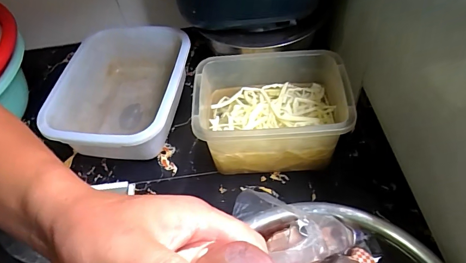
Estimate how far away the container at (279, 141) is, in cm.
62.2
